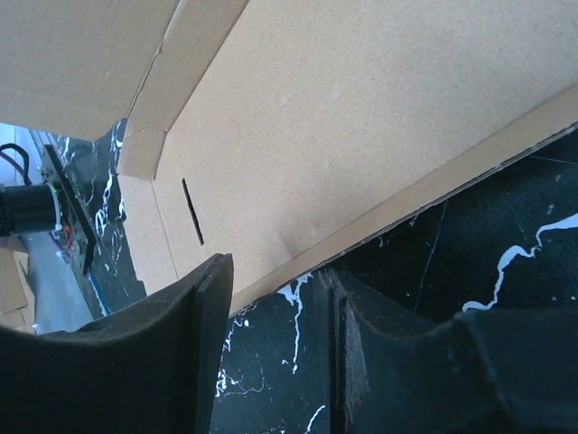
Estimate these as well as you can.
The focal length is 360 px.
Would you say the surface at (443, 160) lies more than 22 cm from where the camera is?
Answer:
No
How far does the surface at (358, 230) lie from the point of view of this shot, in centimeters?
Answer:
14.4 cm or so.
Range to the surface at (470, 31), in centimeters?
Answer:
Approximately 10.6 cm.
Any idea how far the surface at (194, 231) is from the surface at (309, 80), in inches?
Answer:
~5.1 in
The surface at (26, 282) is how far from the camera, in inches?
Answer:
The camera is 30.4 in from the surface at (26, 282).
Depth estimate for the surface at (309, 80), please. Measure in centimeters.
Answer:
Maybe 15.4 cm.
